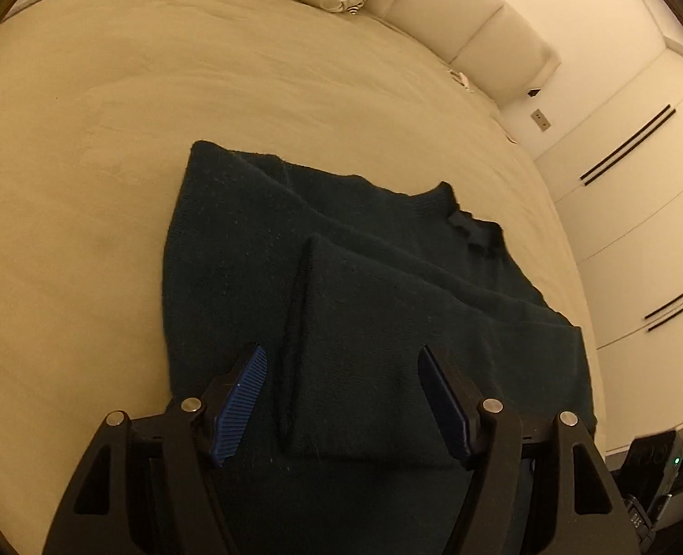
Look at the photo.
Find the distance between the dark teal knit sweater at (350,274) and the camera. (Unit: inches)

6.0 inches

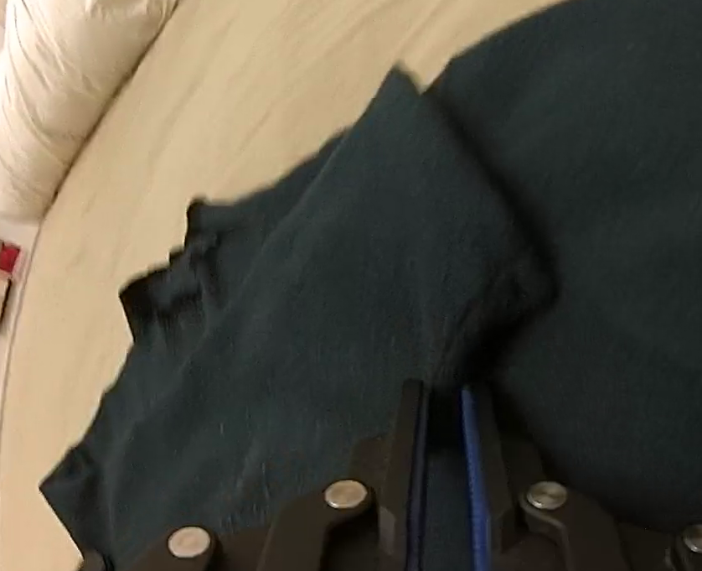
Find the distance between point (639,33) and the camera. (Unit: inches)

4.3 inches

